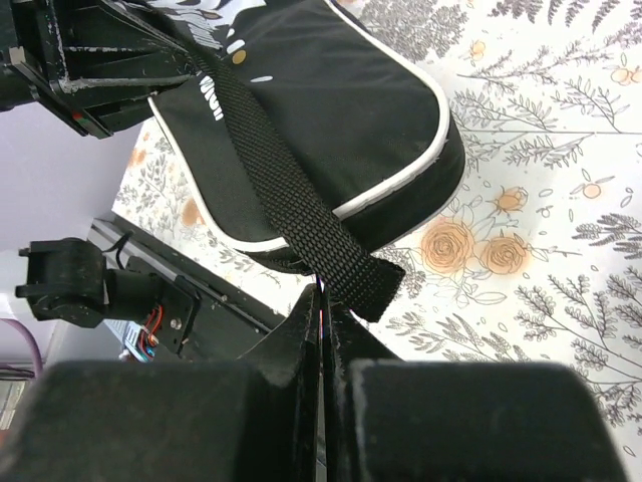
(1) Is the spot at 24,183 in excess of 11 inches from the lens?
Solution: Yes.
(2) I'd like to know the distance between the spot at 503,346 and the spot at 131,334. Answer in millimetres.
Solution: Roughly 490 millimetres.
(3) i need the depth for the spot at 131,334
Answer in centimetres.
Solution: That's 54.9 centimetres.
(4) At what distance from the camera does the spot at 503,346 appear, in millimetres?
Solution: Around 253 millimetres.
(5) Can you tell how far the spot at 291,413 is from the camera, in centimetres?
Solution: Its depth is about 4.7 centimetres.
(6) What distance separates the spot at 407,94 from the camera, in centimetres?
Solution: I'd estimate 14.0 centimetres.
